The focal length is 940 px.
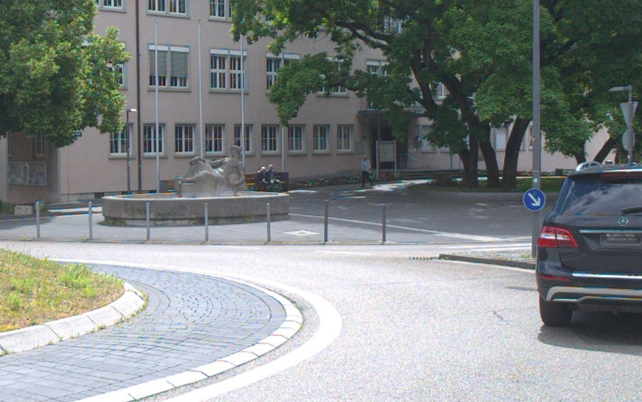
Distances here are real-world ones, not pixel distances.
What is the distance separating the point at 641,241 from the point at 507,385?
2801 millimetres

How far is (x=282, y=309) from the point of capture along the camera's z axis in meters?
11.7

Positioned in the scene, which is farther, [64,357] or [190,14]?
[190,14]

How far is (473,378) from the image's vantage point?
25.4 ft

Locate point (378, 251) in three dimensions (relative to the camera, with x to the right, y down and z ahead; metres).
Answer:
(1.26, 1.06, 21.18)

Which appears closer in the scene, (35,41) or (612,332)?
(612,332)

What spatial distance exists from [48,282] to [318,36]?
3539 cm

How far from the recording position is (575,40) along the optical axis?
35.5m

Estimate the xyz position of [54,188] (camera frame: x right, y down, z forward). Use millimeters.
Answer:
(-12636, -542, 44108)

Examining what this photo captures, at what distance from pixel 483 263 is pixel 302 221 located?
11235mm

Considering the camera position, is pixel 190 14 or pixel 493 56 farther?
pixel 190 14

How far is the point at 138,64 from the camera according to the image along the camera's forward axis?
46319 mm

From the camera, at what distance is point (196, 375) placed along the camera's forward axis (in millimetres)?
7768

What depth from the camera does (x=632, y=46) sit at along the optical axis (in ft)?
118

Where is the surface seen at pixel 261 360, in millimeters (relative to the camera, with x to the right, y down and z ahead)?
(-539, 1367, 8543)

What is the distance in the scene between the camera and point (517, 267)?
1751 centimetres

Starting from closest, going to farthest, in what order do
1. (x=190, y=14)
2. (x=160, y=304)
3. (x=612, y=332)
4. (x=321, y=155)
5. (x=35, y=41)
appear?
(x=612, y=332), (x=160, y=304), (x=35, y=41), (x=190, y=14), (x=321, y=155)

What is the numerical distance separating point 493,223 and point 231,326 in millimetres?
20430

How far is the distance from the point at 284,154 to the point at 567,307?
124ft

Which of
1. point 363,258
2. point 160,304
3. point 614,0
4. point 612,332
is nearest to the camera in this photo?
point 612,332

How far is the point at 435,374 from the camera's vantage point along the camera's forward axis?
797 cm

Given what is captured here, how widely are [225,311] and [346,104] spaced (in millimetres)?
45340

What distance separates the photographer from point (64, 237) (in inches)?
995
